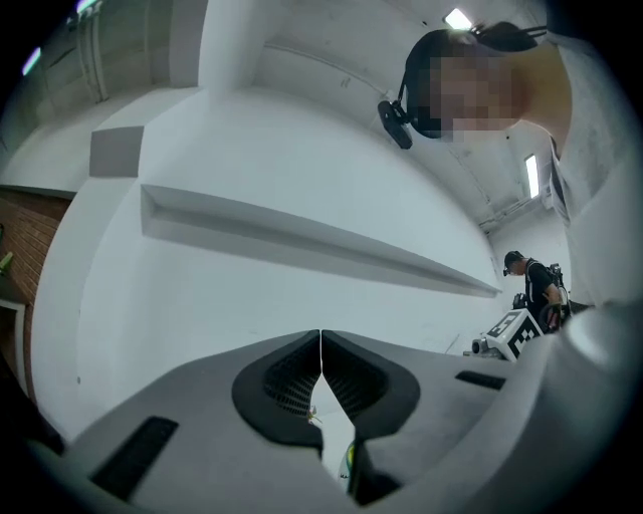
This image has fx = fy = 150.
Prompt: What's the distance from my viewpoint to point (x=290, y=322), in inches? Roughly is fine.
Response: Depth: 23 inches.

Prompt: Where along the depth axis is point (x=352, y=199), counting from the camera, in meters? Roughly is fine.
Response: It's roughly 0.76 meters from the lens.

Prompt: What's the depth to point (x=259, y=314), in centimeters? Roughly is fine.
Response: Roughly 55 centimeters.

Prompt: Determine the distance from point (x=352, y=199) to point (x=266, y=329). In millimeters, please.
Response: The distance is about 734 millimeters.

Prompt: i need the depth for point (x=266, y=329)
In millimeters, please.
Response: 534 millimeters or so.

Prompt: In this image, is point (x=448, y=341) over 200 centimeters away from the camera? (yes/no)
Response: no

